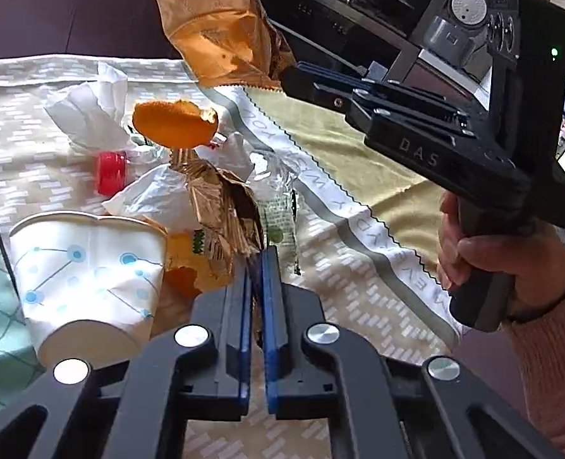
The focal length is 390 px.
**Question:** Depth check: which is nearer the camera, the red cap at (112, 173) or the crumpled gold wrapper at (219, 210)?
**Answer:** The crumpled gold wrapper is closer to the camera.

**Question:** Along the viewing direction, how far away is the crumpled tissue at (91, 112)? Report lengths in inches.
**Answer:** 9.8 inches from the camera.

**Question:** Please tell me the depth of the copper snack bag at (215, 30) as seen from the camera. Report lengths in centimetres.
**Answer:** Roughly 17.9 centimetres from the viewpoint.

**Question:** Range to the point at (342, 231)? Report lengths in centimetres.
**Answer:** It's about 37.3 centimetres away.

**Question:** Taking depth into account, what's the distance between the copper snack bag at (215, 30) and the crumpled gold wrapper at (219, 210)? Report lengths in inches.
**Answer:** Roughly 3.8 inches in a straight line.

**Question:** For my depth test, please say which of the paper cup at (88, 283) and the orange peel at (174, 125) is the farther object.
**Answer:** That's the orange peel.

